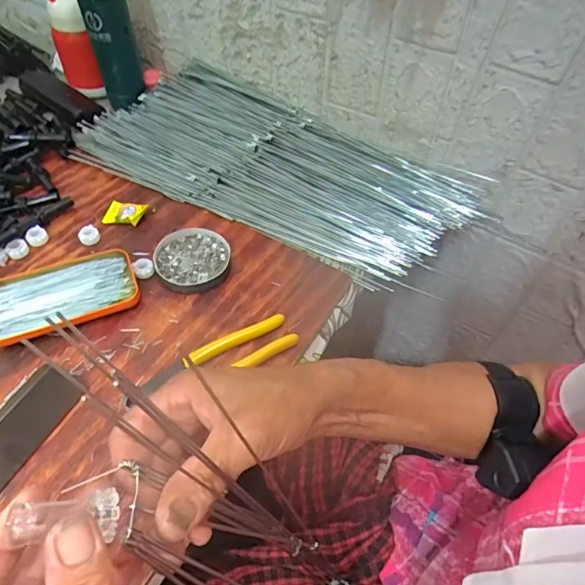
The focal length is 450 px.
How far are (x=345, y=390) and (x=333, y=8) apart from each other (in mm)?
449

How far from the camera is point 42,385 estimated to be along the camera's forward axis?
407mm

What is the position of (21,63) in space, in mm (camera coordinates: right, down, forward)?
(-439, -372, 730)

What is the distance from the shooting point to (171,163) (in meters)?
0.591

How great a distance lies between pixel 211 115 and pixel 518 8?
1.251ft

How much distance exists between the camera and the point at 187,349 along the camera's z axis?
17.32 inches

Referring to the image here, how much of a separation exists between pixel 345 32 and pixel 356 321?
543mm

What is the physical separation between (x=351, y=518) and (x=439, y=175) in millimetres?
418

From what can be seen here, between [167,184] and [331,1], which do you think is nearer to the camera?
[331,1]

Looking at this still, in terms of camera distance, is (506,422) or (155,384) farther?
(155,384)

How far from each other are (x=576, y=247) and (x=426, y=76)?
0.279 m

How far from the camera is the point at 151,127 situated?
24.46 inches

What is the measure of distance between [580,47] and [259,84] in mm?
397

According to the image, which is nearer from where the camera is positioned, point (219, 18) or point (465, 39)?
point (465, 39)

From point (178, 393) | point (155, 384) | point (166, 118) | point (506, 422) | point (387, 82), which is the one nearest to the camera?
point (178, 393)

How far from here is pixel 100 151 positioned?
2.009 ft

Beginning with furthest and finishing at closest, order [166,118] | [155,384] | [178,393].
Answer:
[166,118] → [155,384] → [178,393]

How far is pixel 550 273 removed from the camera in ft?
1.983

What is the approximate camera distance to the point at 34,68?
2.421ft

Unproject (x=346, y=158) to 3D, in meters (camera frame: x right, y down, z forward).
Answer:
(0.072, -0.177, 0.597)

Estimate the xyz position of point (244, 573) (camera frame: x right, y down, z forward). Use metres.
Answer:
(-0.051, 0.299, 0.481)

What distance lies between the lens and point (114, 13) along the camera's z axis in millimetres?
583

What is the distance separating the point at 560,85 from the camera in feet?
1.473
